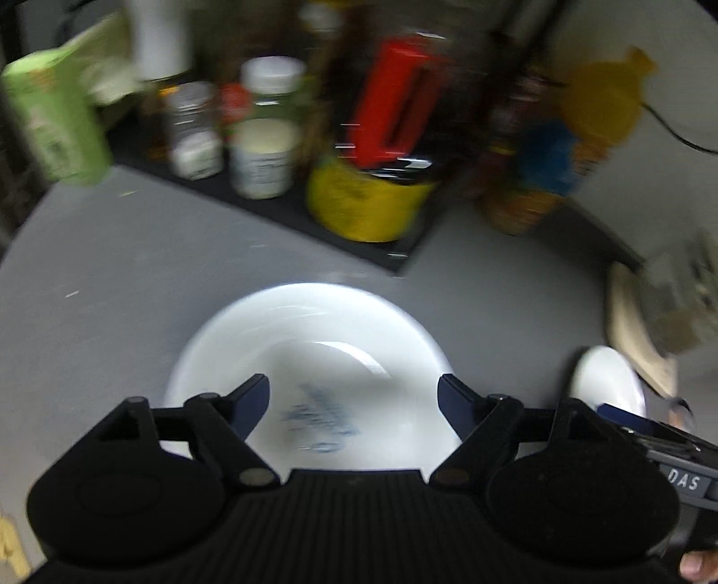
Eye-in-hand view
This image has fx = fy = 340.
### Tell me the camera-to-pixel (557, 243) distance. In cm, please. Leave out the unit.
40.9

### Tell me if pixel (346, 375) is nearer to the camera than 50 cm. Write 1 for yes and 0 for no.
1

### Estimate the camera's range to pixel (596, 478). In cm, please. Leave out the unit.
4.9

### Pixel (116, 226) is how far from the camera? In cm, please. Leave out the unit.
25.9

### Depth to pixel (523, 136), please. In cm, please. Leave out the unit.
29.5

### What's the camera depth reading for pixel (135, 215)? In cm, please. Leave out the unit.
27.0

